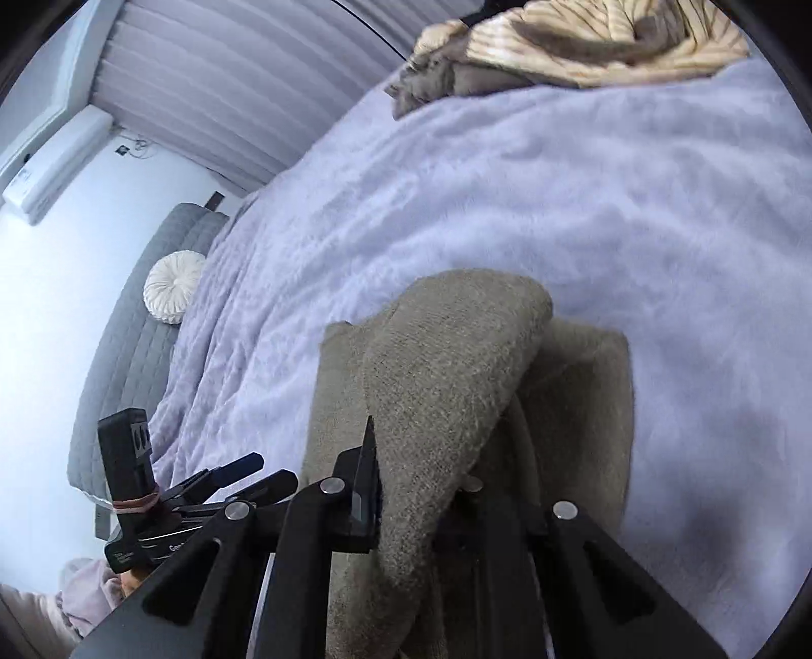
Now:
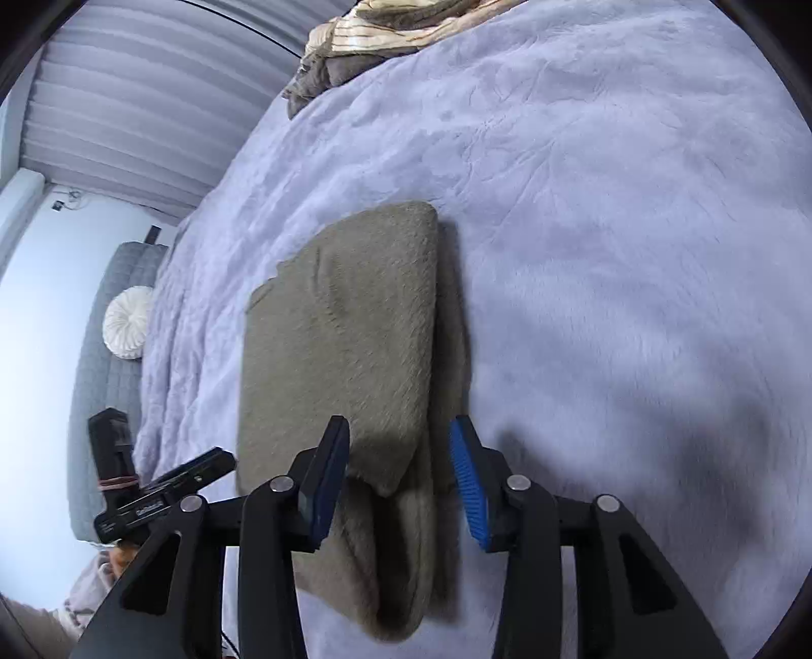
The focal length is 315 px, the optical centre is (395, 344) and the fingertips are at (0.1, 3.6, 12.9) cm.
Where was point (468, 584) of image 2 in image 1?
out of view
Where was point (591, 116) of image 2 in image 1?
[793, 280]
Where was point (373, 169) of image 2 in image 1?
[545, 231]
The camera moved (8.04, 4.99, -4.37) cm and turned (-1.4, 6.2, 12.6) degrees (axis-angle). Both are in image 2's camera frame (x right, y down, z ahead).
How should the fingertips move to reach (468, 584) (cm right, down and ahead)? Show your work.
Match in image 1: out of view, so can't triangulate
Depth ≈ 12.1 cm
Right of the camera ≈ 3.7 cm
Down from the camera ≈ 12.1 cm
From the fingertips = (right, down, depth) − fingertips = (3.7, 12.1, 12.1) − (0.1, 3.6, 12.9) = (3.6, 8.5, -0.8) cm
Between the fingers? no
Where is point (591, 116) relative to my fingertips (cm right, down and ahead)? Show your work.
Match in image 1: (793, 280)
Lens distortion: too large to triangulate
Depth ≈ 11.5 cm
Right of the camera ≈ 11.1 cm
Down from the camera ≈ -13.0 cm
From the fingertips = (right, down, depth) − fingertips = (11.1, -13.0, 11.5) − (0.1, 3.6, 12.9) = (11.0, -16.6, -1.4) cm
Between the fingers? no
